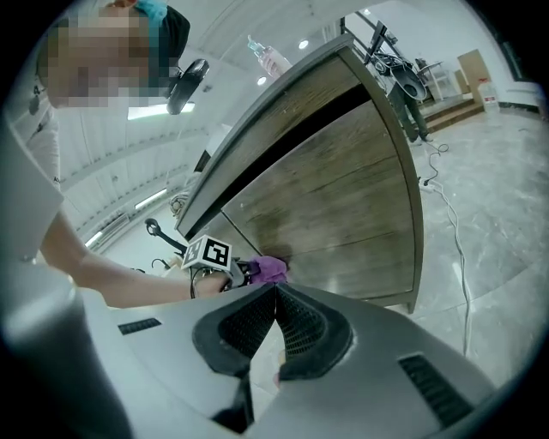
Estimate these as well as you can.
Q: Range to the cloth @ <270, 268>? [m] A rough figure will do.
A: 0.3
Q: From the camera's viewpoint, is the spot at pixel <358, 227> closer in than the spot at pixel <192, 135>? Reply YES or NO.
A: YES
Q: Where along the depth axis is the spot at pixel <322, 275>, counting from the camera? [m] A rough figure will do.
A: 0.3
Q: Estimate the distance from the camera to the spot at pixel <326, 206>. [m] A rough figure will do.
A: 0.2
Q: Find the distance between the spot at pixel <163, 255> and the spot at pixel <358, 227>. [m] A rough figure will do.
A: 5.4
